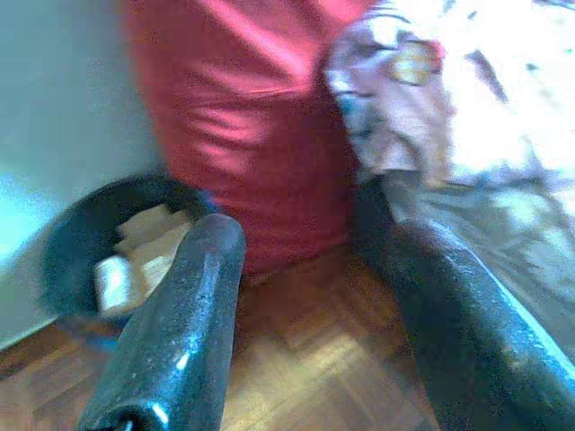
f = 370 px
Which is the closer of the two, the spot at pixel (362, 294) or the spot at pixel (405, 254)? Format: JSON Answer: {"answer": "spot at pixel (405, 254)"}
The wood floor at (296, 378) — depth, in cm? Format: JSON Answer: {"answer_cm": 73.0}
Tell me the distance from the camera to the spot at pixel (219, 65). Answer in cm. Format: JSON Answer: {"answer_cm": 49.3}
